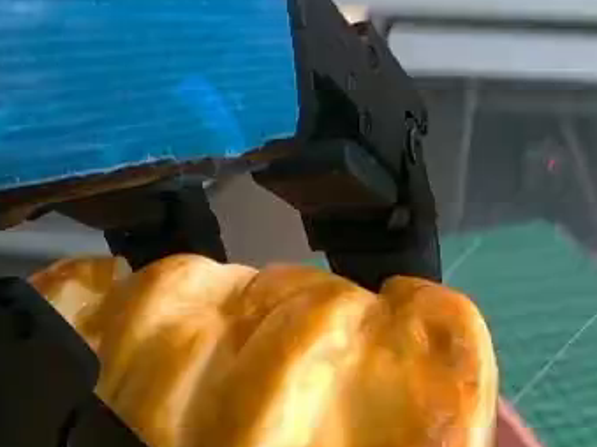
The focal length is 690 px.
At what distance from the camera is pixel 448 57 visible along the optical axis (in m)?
0.896

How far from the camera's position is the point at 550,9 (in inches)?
32.93

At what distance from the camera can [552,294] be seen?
1.332 feet

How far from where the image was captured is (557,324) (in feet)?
1.249

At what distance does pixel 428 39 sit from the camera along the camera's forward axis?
89.1 cm

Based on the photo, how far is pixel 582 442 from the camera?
0.306 meters

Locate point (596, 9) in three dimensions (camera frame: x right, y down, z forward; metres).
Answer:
(0.353, -0.253, 0.830)

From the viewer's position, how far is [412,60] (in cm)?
90.7

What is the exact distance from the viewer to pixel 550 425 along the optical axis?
12.45 inches

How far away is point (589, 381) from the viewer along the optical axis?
34.1 cm
